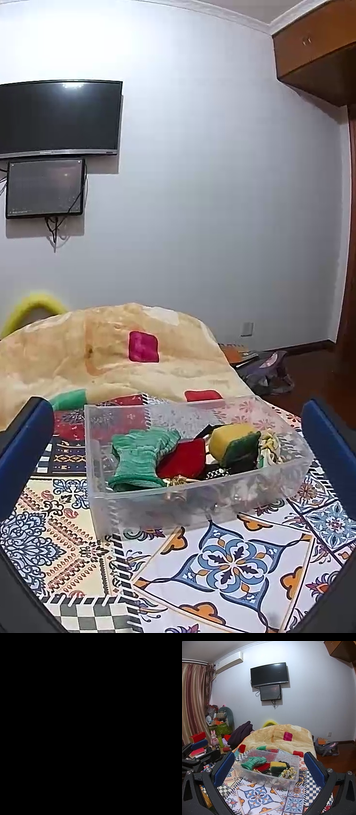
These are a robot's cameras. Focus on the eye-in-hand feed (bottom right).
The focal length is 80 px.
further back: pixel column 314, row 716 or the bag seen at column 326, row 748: Pixel column 314, row 716
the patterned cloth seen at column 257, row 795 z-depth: 234 millimetres
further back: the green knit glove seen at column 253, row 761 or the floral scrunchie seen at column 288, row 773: The green knit glove
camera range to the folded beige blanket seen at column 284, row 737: 784 millimetres
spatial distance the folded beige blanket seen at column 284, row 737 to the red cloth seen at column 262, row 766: 505 millimetres
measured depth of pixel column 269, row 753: 416 millimetres
